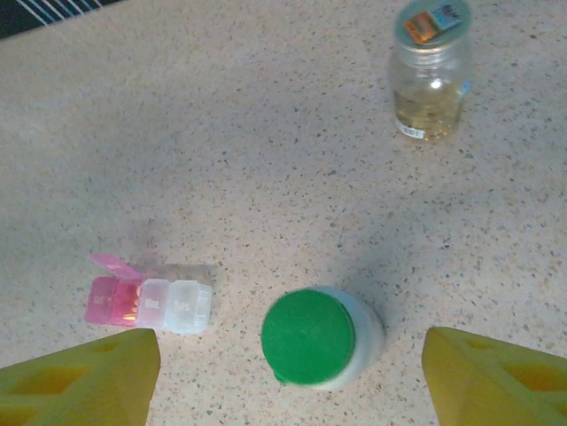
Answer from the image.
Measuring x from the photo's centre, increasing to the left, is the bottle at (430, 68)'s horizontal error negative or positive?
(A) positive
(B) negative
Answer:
B
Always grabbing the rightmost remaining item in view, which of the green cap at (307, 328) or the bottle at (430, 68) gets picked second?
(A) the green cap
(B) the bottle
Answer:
A
